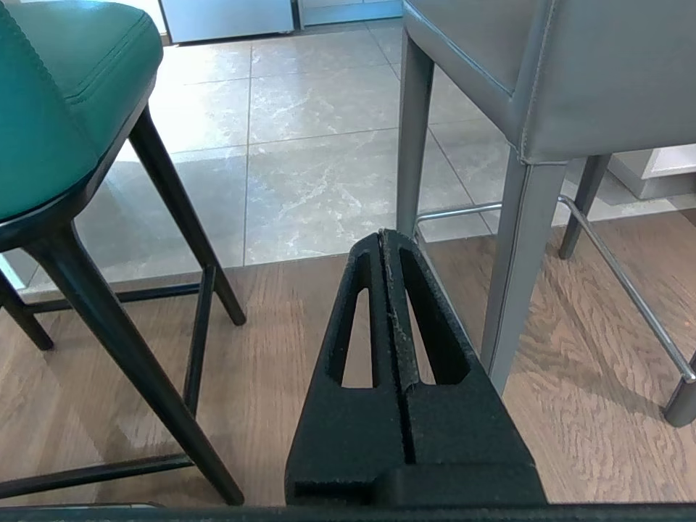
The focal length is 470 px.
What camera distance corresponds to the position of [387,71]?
195.9 centimetres

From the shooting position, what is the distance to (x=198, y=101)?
1.84 meters

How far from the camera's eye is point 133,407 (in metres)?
0.85

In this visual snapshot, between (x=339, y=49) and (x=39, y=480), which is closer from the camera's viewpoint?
(x=39, y=480)

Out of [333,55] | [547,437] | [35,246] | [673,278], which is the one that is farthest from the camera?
[333,55]

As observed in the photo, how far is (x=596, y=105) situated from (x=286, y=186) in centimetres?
106.1

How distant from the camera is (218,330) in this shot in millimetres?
977

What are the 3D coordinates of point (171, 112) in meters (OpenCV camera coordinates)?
(-0.677, -0.566, 1.785)

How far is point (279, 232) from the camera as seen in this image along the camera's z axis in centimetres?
120.6

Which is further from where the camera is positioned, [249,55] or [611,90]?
[249,55]

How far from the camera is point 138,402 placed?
2.804 feet

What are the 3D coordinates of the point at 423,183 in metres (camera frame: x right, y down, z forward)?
(0.213, -0.221, 1.345)

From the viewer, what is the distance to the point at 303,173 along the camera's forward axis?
1408mm

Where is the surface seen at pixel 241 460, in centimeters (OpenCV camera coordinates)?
(-17.7, 33.1, 77.1)

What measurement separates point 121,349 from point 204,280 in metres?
0.32

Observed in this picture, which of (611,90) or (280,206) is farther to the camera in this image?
(280,206)

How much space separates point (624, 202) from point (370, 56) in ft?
4.34

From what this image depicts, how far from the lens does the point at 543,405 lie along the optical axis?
816mm

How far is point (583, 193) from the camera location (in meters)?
0.97

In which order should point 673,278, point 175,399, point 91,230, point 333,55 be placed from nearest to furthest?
1. point 175,399
2. point 673,278
3. point 91,230
4. point 333,55

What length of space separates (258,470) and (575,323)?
26.23 inches

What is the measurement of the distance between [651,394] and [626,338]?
0.12m

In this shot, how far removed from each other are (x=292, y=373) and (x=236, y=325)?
0.578ft
